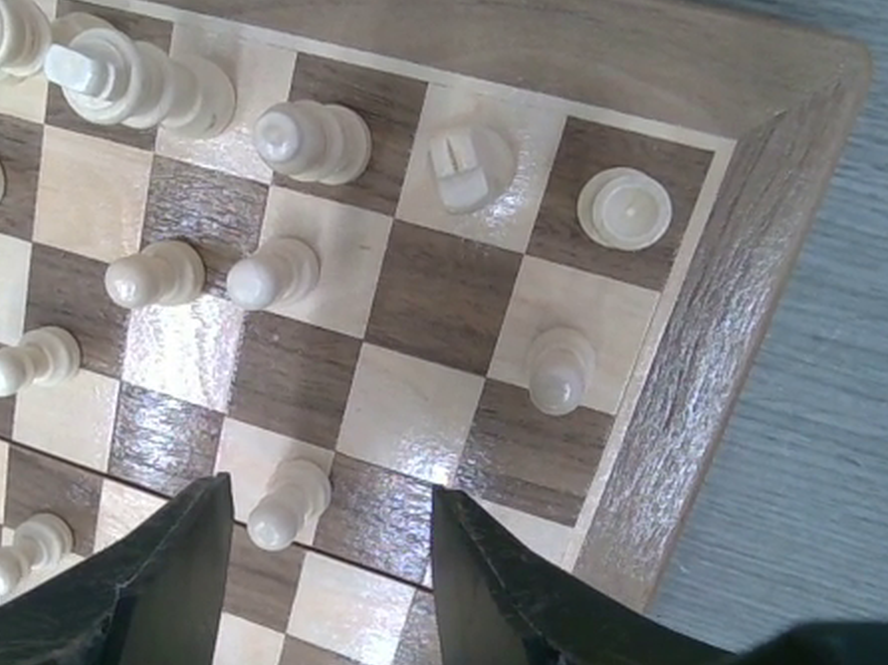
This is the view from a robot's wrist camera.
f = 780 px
How far are the tips of the gripper jaws from the lone pale pawn at <289, 500>? Reply in plain English.
The fingertips are 3.5 cm from the lone pale pawn at <289, 500>.
